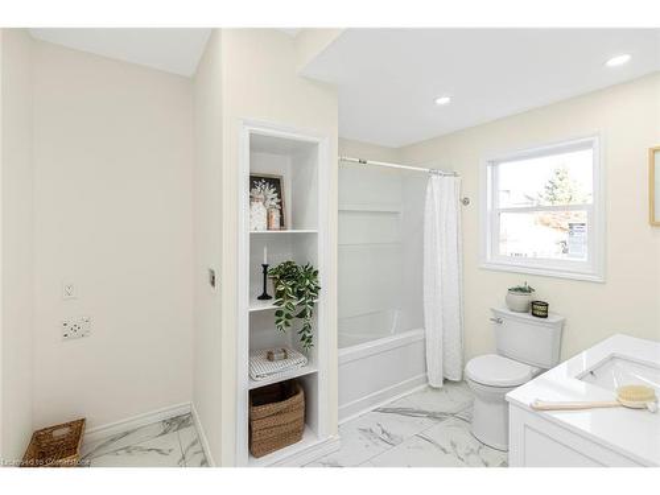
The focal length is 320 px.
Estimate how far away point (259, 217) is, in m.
1.729
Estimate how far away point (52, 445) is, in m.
1.704
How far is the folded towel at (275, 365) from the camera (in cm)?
177.1
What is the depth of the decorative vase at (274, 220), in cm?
182.8
